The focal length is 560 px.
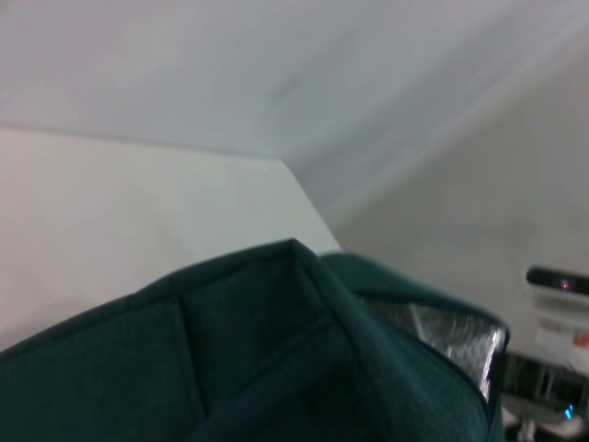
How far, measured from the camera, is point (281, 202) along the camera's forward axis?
2.658 feet

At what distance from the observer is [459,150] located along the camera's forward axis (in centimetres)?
144.2

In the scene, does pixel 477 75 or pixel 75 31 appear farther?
pixel 477 75

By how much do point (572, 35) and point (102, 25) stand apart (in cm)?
101.6

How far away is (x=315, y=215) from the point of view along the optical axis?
2.905 feet

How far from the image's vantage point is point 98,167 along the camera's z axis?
1.724ft

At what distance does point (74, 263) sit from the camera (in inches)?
17.03

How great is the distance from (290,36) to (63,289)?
1.075ft

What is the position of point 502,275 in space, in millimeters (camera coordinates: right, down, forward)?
(550, 134, 1451)

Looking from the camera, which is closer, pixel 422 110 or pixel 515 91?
pixel 422 110

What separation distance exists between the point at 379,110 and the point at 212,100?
402mm

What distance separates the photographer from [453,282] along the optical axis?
58.45 inches

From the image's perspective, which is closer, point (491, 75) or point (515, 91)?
point (491, 75)

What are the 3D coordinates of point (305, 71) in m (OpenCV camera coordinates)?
(0.019, -0.179, 0.658)

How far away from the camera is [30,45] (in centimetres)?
39.4

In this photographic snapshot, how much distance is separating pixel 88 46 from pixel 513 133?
119.8cm

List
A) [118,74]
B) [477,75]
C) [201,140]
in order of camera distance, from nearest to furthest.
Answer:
[118,74] < [201,140] < [477,75]

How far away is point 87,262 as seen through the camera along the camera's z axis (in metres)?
0.445

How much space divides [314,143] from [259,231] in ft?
0.848

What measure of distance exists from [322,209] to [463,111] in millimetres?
386

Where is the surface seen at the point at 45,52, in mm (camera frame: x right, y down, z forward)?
(-175, -123, 407)

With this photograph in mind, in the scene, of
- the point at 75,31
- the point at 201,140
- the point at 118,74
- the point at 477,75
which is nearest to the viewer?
the point at 75,31

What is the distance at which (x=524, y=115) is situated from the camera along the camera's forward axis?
1378 mm
